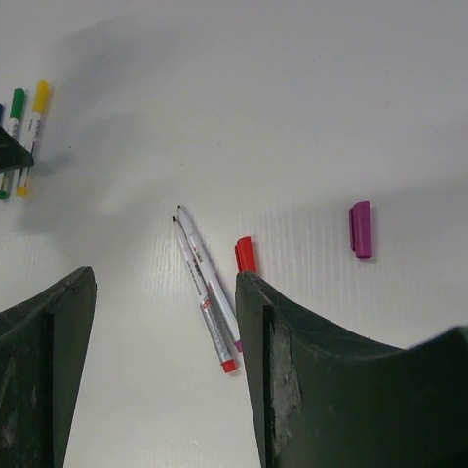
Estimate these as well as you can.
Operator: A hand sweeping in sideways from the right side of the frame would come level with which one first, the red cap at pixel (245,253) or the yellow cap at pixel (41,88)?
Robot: the red cap
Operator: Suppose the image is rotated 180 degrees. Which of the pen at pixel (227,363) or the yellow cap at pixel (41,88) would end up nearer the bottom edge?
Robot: the yellow cap
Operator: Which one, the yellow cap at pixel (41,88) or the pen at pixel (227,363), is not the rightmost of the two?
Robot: the yellow cap
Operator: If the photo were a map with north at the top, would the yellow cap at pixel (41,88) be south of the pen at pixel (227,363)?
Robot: no
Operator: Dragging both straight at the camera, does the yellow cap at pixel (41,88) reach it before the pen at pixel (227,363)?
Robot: no
